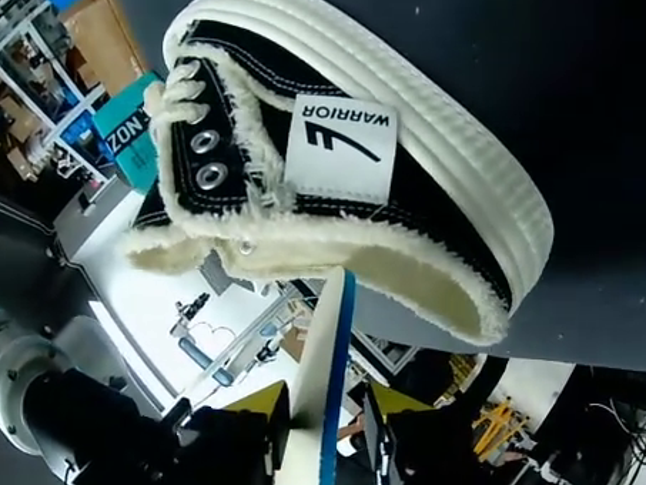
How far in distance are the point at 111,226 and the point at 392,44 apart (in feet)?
11.166

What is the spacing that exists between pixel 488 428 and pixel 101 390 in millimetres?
3268

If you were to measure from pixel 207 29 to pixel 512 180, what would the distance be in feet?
0.510

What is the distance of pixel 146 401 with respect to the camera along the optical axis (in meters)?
2.324

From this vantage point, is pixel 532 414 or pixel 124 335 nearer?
pixel 532 414

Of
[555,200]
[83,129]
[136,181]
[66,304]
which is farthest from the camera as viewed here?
[66,304]

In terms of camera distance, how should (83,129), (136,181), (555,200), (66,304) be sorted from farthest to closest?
(66,304), (83,129), (136,181), (555,200)

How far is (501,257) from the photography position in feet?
0.306

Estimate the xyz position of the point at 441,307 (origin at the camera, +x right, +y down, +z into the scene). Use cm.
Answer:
(5.6, 3.0, 13.2)

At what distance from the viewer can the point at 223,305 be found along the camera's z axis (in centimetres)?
296.7

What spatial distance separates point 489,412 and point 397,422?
3.272m

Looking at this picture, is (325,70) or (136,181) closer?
(325,70)

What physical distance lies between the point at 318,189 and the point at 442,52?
7.1 centimetres

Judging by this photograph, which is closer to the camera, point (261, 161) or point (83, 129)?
point (261, 161)

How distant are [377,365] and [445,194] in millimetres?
1444

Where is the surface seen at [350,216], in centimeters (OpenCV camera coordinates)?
(0.8, -0.8, 9.3)

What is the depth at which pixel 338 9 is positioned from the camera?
105mm

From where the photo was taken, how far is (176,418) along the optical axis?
0.172m

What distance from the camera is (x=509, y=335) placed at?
0.182m

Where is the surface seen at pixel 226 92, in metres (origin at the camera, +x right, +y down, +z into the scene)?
(-0.040, -0.063, 0.109)

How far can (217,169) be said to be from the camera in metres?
0.099

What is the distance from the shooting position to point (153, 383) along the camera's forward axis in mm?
2418

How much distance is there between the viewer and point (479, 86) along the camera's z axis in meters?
0.088
